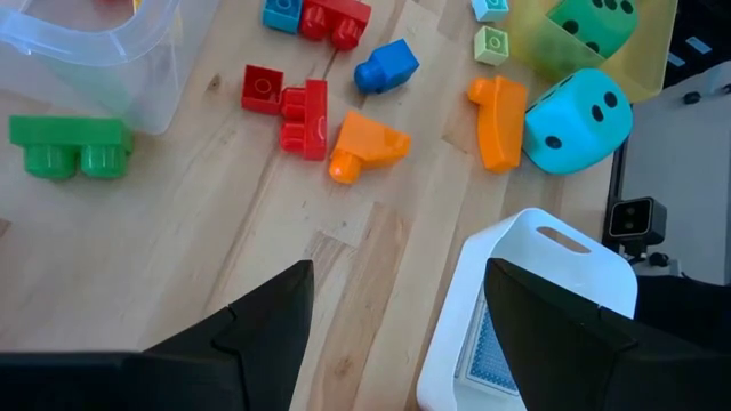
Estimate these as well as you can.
Of the white basket at (524, 242) and the red block at (304, 118), which would the gripper's fingertips have to travel farther to reach?

The white basket.

Taking the teal die as the reference point, is the blue block at (384, 66) to the right or to the left in the picture?

Left.

If the robot picked up the white basket at (524, 242) and carried it over to the teal die, would it move up or down in the image?

Up.

